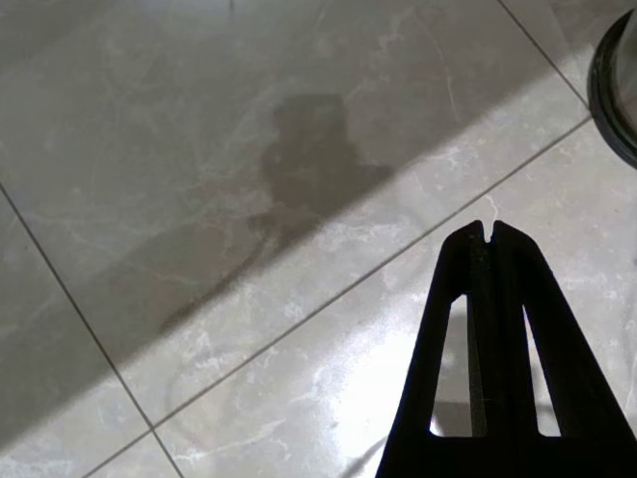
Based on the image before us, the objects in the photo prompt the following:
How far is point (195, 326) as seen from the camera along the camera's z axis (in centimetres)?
70.6

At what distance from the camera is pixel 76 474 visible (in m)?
0.69

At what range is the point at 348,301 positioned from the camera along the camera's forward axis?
685 mm

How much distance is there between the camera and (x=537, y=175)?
68.4cm

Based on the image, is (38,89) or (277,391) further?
(38,89)

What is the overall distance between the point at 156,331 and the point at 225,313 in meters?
0.08

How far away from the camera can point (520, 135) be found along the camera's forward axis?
2.295ft

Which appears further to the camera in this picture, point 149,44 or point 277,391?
point 149,44

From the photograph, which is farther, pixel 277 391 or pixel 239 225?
pixel 239 225

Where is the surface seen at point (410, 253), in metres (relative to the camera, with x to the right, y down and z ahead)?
(0.102, 0.016, 0.686)

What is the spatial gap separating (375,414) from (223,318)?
0.19 meters

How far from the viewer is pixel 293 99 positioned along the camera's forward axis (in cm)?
75.8

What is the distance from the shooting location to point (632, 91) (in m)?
0.61

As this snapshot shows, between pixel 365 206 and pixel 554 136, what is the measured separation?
0.758ft

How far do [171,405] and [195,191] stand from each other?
9.28 inches

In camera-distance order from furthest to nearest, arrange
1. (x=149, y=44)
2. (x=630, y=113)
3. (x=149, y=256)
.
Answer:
(x=149, y=44) → (x=149, y=256) → (x=630, y=113)

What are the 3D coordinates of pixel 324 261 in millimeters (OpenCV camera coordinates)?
(9, 25, 701)

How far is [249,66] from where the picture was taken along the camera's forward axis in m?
0.78

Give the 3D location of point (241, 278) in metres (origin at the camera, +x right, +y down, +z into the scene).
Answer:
(-0.080, 0.044, 0.711)

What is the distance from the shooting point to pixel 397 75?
745 mm

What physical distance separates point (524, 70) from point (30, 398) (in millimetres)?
655

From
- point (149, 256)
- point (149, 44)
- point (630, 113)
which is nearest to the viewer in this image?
point (630, 113)

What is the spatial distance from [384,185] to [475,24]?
229mm
